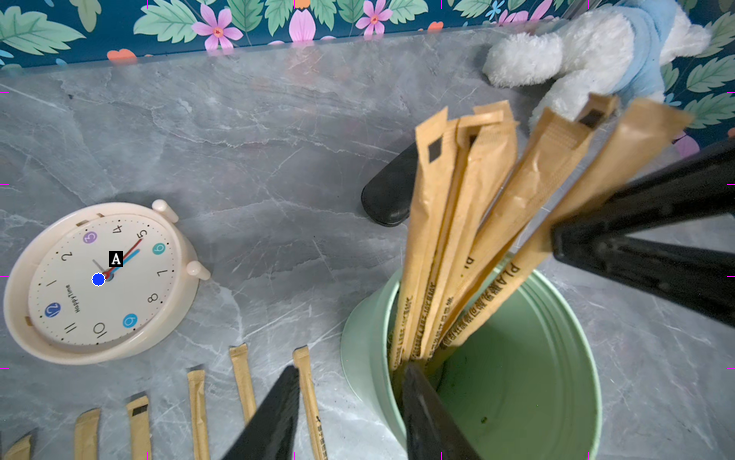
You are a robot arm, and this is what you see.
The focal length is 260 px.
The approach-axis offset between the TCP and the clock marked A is 11.3 centimeters.
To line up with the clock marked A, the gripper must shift left.
